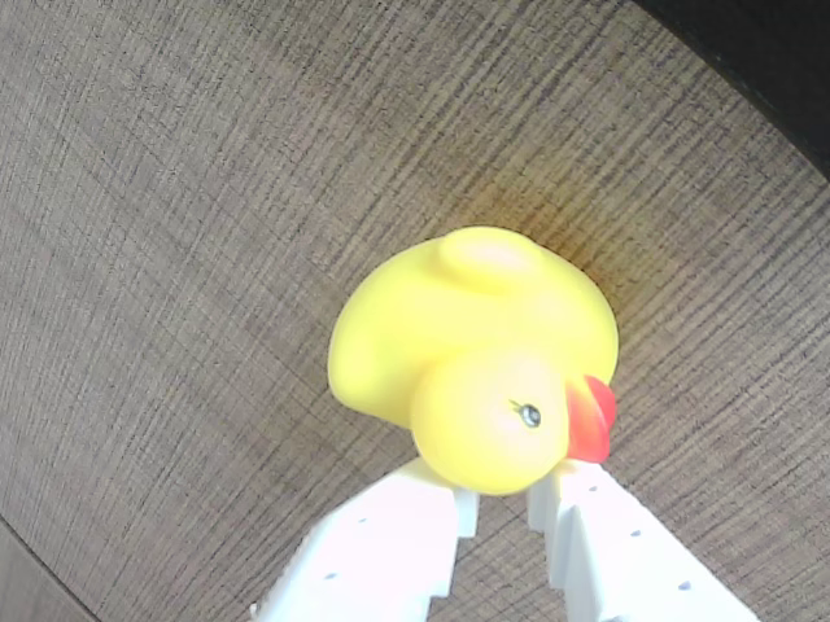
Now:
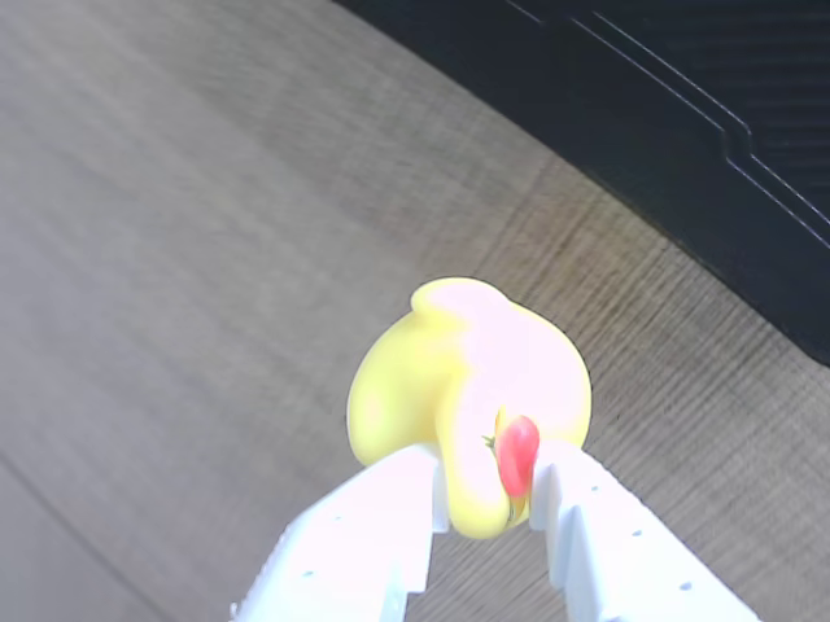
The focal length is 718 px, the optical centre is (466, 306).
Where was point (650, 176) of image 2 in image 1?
out of view
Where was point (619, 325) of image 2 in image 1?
[611, 199]
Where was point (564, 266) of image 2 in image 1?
[542, 115]
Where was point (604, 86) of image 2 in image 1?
out of view
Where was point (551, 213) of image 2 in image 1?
[528, 45]
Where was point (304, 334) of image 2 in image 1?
[210, 216]
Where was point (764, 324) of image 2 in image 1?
[803, 207]
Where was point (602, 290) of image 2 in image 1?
[590, 150]
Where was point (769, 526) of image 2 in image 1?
[787, 486]
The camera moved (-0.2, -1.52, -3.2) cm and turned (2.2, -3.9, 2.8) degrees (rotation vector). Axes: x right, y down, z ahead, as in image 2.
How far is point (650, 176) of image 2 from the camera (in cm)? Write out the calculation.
Same point in image 1: out of view, so can't triangulate
Depth ~ 9.4 cm
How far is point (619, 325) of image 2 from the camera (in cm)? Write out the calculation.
Same point in image 1: (611, 199)
Lens distortion: small
With the camera's turn undone = (611, 199) rotated by (-2.2, 3.9, -2.8) degrees = (657, 217)
Parallax in y = 217 - 325 = -108 px
Pixels from centre = 217 - 306 = -89 px
Depth = (focal length * move down - pixels from centre * move ahead) / parallax = (718 * (-1.52) - (-89) * (-3.2)) / (-108) = (-1091.36 - 284.8) / (-108) = -1376.16 / (-108) = 12.7 cm
